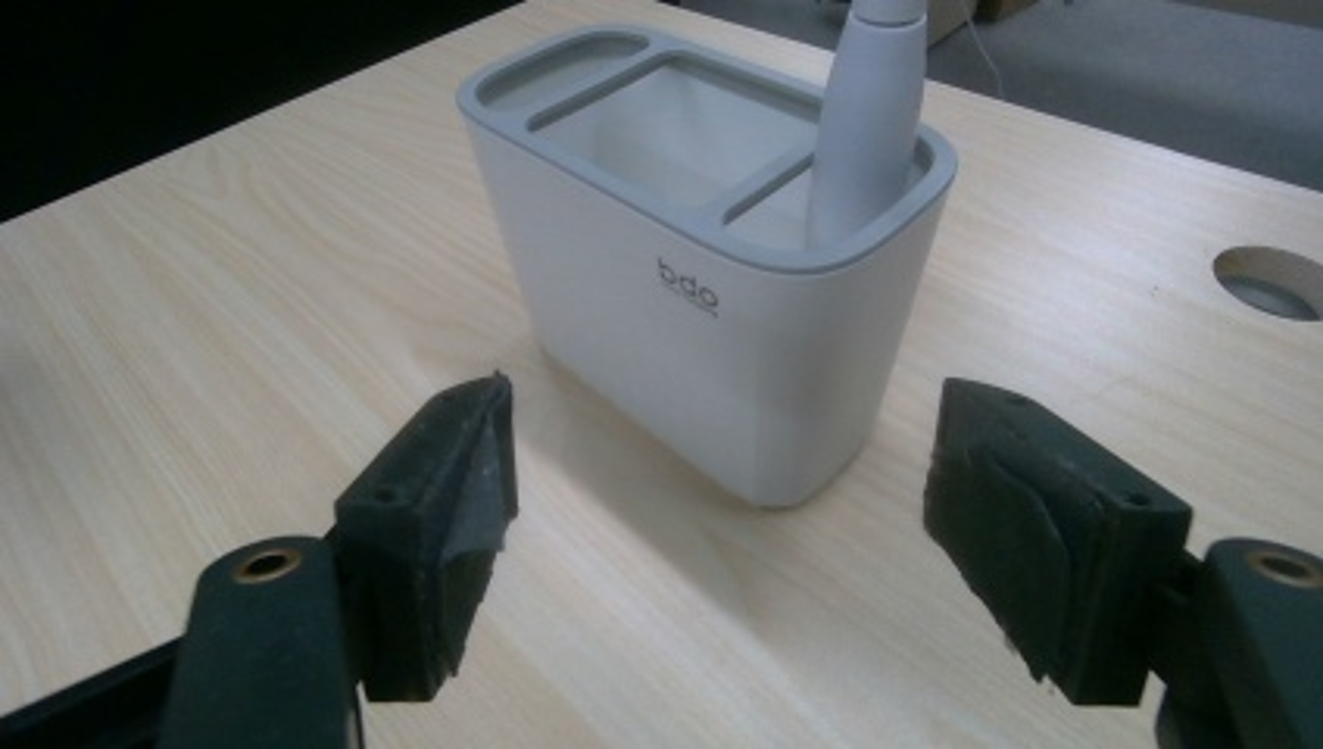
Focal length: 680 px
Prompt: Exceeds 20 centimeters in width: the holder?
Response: no

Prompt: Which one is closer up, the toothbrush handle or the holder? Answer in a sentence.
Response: The toothbrush handle is nearer.

